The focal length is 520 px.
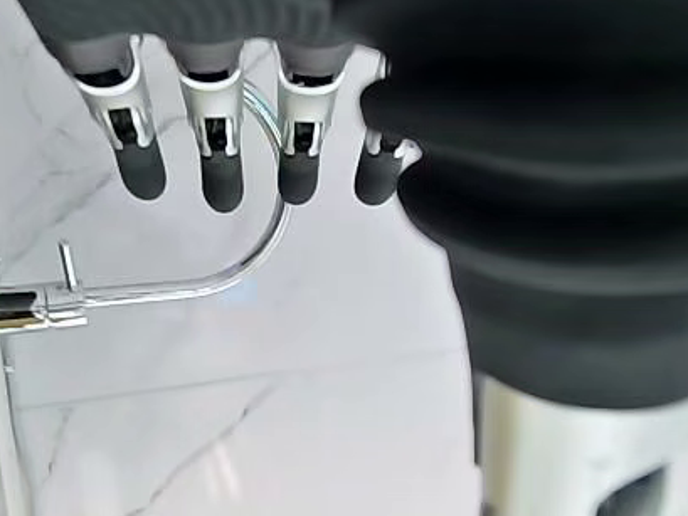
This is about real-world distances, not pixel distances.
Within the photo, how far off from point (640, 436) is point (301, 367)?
2.069 feet

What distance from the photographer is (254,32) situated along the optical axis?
3.11 inches

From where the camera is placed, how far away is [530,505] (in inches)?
2.91

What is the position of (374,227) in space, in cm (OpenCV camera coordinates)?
(3.7, -3.8, 70.2)

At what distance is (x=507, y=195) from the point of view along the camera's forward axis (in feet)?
0.20

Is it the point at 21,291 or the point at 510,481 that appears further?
the point at 21,291

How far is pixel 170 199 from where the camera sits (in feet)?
1.98

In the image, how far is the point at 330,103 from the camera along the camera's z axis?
0.14 m

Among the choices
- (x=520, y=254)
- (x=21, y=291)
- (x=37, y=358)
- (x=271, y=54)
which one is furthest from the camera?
(x=271, y=54)

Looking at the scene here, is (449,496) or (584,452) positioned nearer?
(584,452)

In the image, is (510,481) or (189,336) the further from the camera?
(189,336)

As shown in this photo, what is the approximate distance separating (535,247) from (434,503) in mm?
811

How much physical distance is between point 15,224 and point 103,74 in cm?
51.2

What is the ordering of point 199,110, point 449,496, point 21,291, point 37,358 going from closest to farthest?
point 199,110 < point 21,291 < point 37,358 < point 449,496

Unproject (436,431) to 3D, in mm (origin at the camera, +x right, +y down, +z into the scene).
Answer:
(133, 254, 761)

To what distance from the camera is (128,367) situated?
59.4 centimetres

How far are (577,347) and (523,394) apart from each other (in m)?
0.01

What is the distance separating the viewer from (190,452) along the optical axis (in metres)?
0.63

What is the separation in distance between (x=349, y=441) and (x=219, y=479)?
0.18 meters

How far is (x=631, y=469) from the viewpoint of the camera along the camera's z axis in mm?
69

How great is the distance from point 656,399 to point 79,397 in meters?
0.63

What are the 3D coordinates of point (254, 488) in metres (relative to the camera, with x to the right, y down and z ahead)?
(-0.119, 0.307, 0.664)

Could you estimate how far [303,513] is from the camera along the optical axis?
69.3cm
